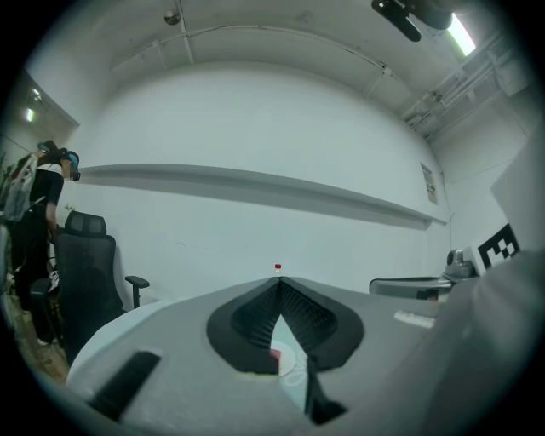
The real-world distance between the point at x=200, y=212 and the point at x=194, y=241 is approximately twenty centimetres.
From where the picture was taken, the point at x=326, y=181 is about eighty-one centimetres away.
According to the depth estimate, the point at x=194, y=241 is seventy-nine centimetres from the camera.
